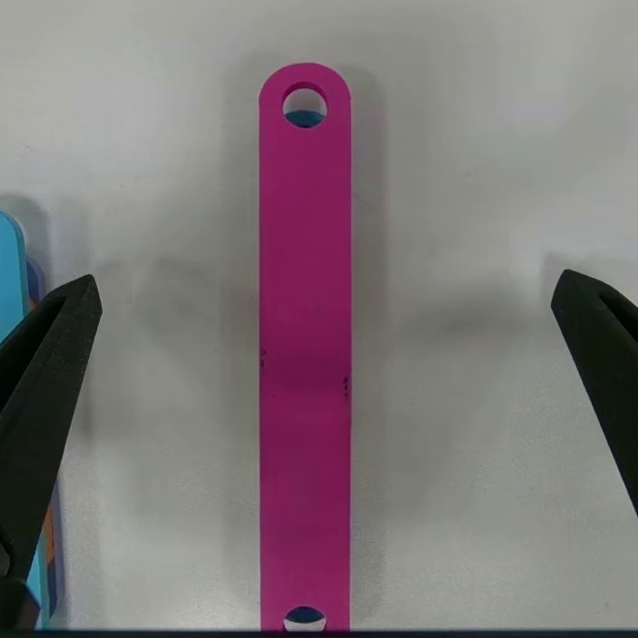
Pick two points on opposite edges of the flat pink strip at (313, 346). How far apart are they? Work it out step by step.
Real size ≈ 1.9 cm
Edge pixels: (260, 346), (351, 346)
Size in the image = 351 − 260 = 91 px
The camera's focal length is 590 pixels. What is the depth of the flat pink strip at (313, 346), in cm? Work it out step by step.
Distance from the camera = focal length × real size ÷ size in the image = 590 × 1.9 ÷ 91 = 12.3 cm
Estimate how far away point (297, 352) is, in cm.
12.4
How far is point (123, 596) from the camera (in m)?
0.138
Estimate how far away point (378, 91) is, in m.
0.134
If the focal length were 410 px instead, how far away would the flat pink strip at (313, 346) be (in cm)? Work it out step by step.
Distance from the camera = focal length × real size ÷ size in the image = 410 × 1.9 ÷ 91 = 8.6 cm
